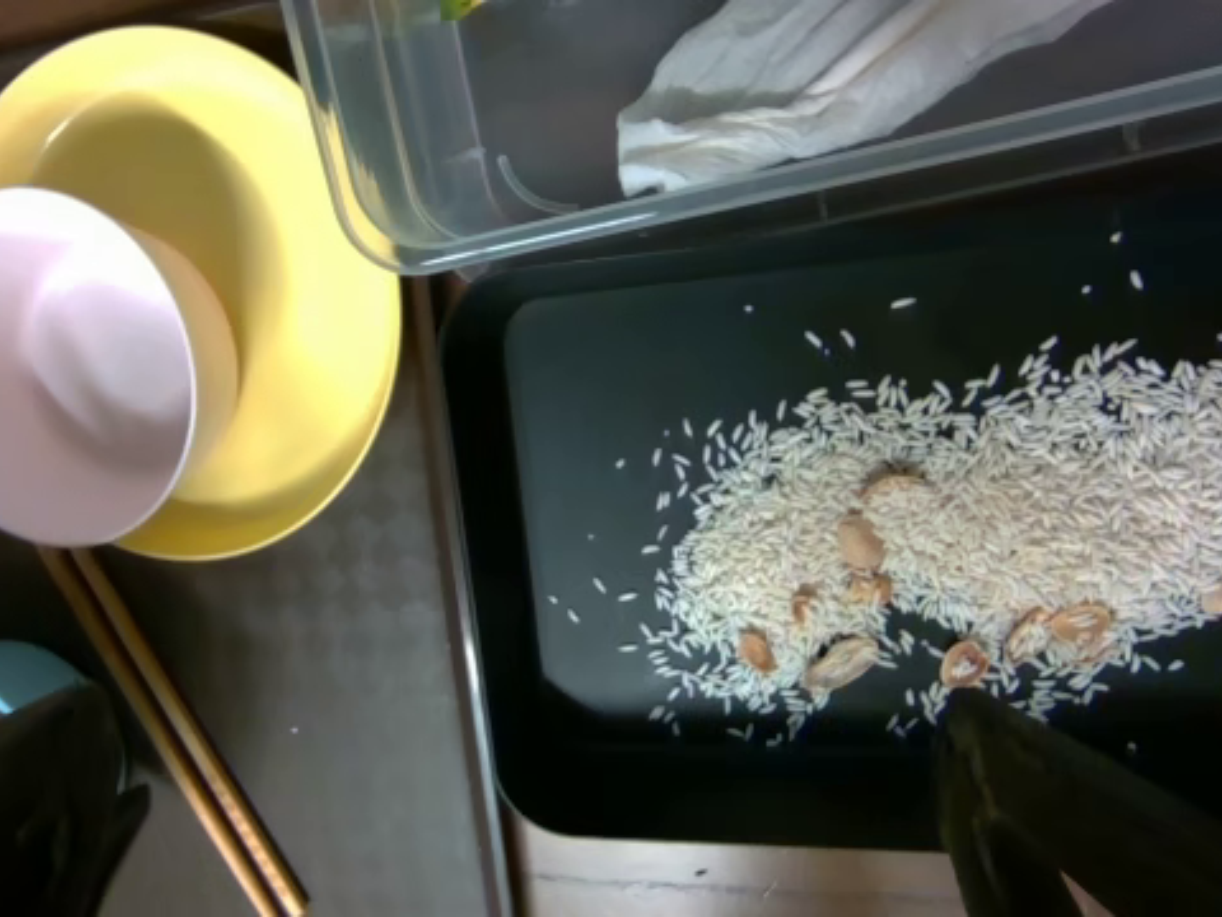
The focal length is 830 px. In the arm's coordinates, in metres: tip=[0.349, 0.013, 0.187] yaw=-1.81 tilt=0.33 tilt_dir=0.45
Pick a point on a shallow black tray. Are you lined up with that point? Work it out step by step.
Shallow black tray: at (599, 347)
Spot straight below the gripper: (641, 460)
Error right in the image ≈ -0.015 m
Error up in the image ≈ 0.039 m
Image right, in the arm's axes = (cos(yaw), sin(yaw)) = (cos(-1.81), sin(-1.81)) = (-0.237, -0.972)
Image up, in the arm's axes = (-sin(yaw), cos(yaw)) = (0.972, -0.237)
Move = error right · image right + error up · image up = -0.015 · (-0.237, -0.972) + 0.039 · (0.972, -0.237) = (0.041, 0.005) m
Target = tip + move = (0.349, 0.013) + (0.041, 0.005) = (0.390, 0.018) m
Distance to move = √(0.041² + 0.005²) = 0.041 m
Lined up (within 0.02 m)? 0.041 ≥ 0.02, so no
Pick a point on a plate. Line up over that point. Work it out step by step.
Plate: at (151, 123)
Spot straight below the gripper: (641, 460)
Error right in the image ≈ -0.180 m
Error up in the image ≈ 0.118 m
Image right, in the arm's axes = (cos(yaw), sin(yaw)) = (cos(-1.81), sin(-1.81)) = (-0.237, -0.972)
Image up, in the arm's axes = (-sin(yaw), cos(yaw)) = (0.972, -0.237)
Move = error right · image right + error up · image up = -0.180 · (-0.237, -0.972) + 0.118 · (0.972, -0.237) = (0.157, 0.147) m
Target = tip + move = (0.349, 0.013) + (0.157, 0.147) = (0.506, 0.160) m
Distance to move = √(0.157² + 0.147²) = 0.215 m
Already lined up (within 0.02 m)? 0.215 ≥ 0.02, so no
